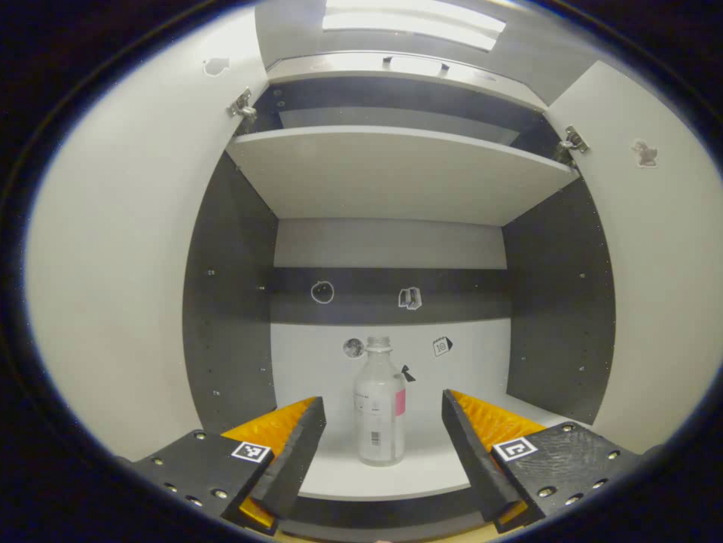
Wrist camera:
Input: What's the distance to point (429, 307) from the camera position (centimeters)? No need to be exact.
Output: 45
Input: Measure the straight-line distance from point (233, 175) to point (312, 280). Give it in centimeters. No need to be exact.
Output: 26
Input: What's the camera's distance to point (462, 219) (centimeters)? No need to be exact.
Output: 47
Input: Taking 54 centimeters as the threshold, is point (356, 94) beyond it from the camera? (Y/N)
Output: N
